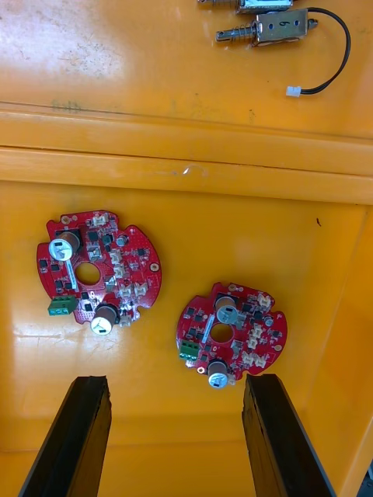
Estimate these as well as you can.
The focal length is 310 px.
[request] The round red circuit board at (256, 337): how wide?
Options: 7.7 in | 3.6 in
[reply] 3.6 in
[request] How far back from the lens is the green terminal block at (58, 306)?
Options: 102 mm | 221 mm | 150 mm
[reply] 221 mm
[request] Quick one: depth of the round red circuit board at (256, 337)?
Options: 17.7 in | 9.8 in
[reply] 9.8 in
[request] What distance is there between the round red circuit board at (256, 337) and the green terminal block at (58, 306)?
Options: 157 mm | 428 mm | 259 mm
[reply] 157 mm
